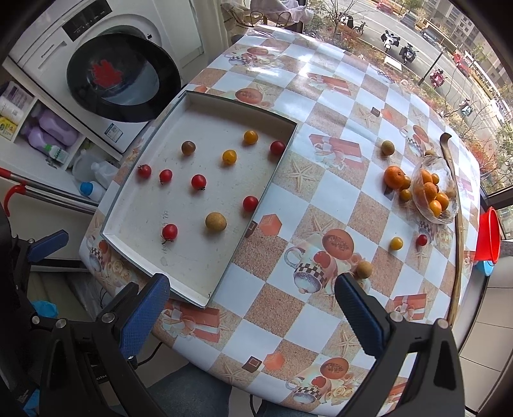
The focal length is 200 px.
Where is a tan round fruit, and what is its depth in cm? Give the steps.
Position in the image: (216, 222)
Endpoints: (205, 221), (226, 221)
Size in the image = 226 - 205 = 21 px
True size ~ 2.8 cm
Distance from the camera = focal length * true size / size in the image = 200 * 2.8 / 21 = 26.7 cm
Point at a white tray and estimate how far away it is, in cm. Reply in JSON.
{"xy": [195, 262], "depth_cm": 26.6}
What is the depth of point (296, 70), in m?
0.328
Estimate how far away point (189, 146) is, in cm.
27.7
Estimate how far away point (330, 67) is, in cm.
32.9
